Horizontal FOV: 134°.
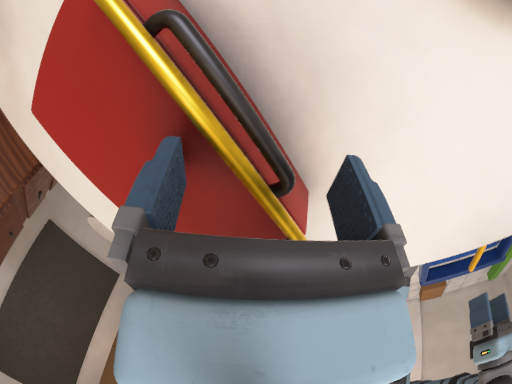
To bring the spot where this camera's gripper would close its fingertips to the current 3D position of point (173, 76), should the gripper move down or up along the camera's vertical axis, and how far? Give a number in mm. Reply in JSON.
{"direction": "up", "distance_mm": 34}

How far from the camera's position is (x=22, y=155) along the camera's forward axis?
2.069ft

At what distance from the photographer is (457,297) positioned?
1965mm

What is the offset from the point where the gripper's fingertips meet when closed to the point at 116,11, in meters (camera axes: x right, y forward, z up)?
(-0.062, -0.075, 0.061)

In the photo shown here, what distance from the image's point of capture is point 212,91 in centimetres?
13.1

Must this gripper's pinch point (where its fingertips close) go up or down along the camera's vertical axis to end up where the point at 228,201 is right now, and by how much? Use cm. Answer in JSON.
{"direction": "down", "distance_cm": 2.1}

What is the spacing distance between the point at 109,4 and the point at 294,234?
0.160 m

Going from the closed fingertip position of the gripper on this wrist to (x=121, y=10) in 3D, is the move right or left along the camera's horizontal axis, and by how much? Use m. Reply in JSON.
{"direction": "left", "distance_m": 0.060}

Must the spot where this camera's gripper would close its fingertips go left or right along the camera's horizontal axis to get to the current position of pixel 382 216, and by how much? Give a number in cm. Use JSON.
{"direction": "right", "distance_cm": 5.5}

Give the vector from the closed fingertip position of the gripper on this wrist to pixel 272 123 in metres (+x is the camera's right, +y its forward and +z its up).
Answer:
(0.011, 0.062, 0.048)

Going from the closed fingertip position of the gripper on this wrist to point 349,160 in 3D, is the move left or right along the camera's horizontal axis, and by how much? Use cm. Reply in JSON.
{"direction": "right", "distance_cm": 5.0}

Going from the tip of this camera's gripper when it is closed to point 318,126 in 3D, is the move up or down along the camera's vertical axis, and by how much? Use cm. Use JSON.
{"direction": "up", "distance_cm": 4.4}

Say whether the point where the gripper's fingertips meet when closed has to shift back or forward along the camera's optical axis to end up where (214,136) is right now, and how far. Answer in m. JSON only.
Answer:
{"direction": "back", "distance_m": 0.035}

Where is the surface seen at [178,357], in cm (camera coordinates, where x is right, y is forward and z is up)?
(-1.9, 4.1, -4.1)

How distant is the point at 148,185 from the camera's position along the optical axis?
85 mm

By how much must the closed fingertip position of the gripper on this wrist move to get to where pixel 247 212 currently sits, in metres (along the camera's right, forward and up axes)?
(-0.011, 0.040, -0.030)

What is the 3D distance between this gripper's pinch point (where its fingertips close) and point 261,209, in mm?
43

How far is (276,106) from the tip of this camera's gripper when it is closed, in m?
0.079
